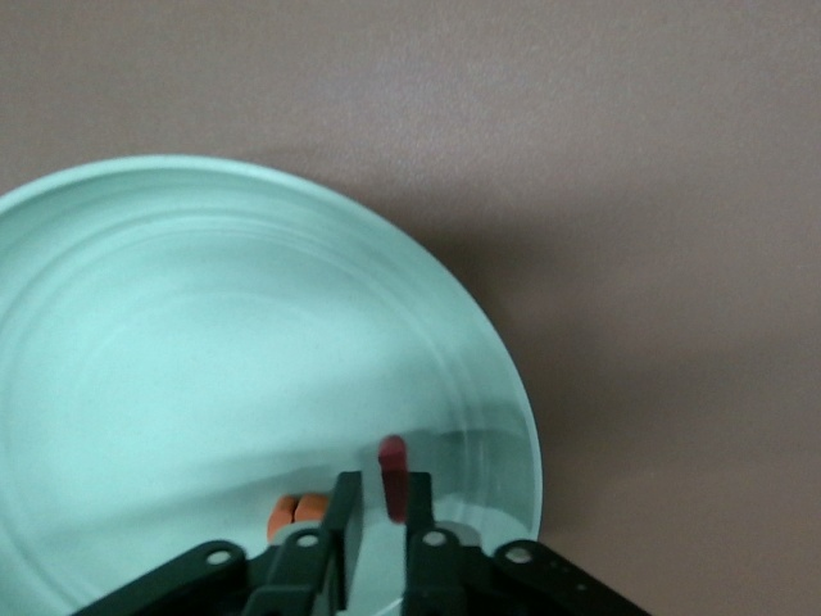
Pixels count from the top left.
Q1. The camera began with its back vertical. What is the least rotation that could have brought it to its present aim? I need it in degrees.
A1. ~77 deg

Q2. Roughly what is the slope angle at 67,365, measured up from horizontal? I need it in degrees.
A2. ~12 deg

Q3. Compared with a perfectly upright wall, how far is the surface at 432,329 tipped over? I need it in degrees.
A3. ~71 deg

